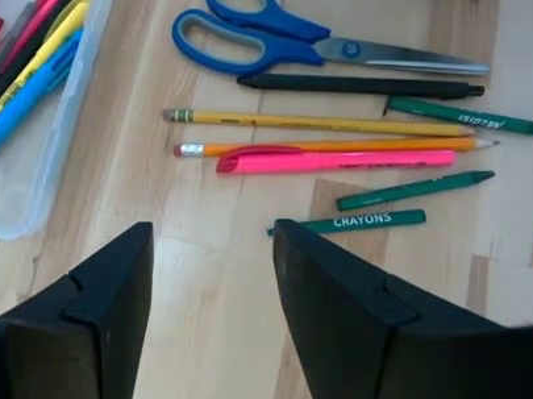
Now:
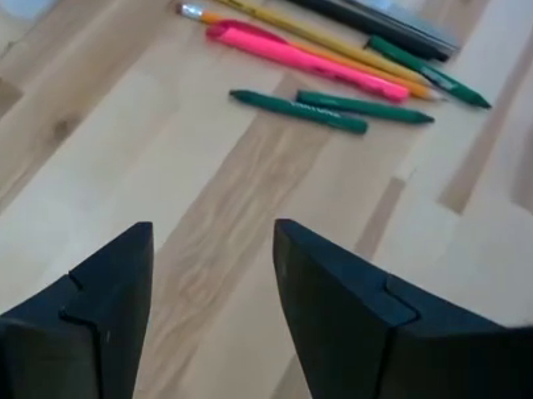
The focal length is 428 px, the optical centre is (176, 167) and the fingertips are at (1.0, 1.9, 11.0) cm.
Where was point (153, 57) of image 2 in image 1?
[175, 216]
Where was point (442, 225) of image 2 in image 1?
out of view
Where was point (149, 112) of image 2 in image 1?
[197, 282]
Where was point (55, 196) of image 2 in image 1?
out of view
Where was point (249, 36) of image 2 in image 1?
[261, 159]
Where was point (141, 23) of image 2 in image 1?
[147, 182]
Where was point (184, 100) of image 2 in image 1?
[226, 254]
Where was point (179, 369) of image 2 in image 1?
out of view
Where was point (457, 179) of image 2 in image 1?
out of view
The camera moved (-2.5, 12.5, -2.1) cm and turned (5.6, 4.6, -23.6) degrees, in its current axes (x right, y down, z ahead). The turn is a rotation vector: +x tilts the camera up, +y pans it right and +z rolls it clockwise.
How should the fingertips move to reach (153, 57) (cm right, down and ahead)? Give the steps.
Match in image 1: (175, 216)
Lens distortion: small
Without the rotation = (175, 216) rotated by (-5.6, -4.6, 23.6) degrees = (113, 247)
Parallax in y = 247 − 57 = 190 px
Pixels from centre = 247 − 167 = 80 px
Depth = (focal length × move down − pixels from centre × move ahead) / parallax = (428 × 12.5 − 80 × (-2.1)) / 190 = (5350 − (-168)) / 190 = 5518 / 190 = 29.0 cm
Right of the camera = (x − centre x) × depth / focal length = (153 − 176) × 29.0 / 428 = -1.6 cm
Down from the camera = (y − centre y) × depth / focal length = (57 − 167) × 29.0 / 428 = -7.5 cm
Offset = (right, down, depth) − fingertips = (-1.6, -7.5, 29.0) − (1.0, 1.9, 11.0) = (-2.6, -9.4, 18.0) cm
Between the fingers? no
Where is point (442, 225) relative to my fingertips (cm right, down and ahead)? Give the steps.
Match in image 1: out of view, so can't triangulate
Depth ≈ 24.9 cm
Right of the camera ≈ 15.7 cm
Down from the camera ≈ 3.4 cm
Offset = (right, down, depth) − fingertips = (15.7, 3.4, 24.9) − (1.0, 1.9, 11.0) = (14.7, 1.5, 13.9) cm
Between the fingers? no
